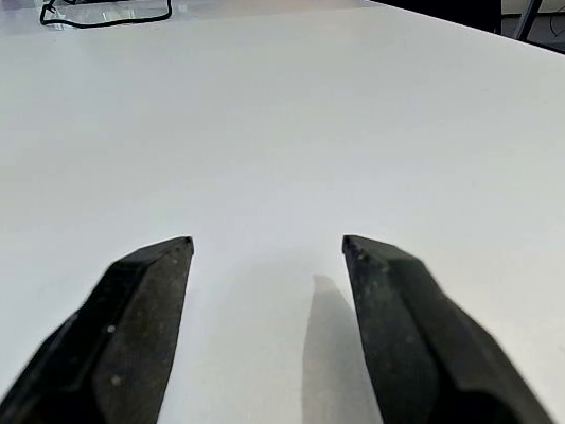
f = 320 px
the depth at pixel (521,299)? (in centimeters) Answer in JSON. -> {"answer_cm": 10.2}
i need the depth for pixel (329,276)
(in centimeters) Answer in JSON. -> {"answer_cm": 10.9}
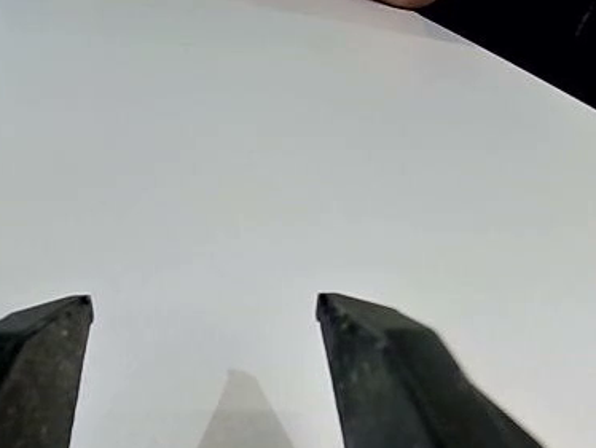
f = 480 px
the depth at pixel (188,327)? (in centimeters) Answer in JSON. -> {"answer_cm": 11.9}
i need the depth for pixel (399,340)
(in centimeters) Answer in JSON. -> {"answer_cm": 7.3}
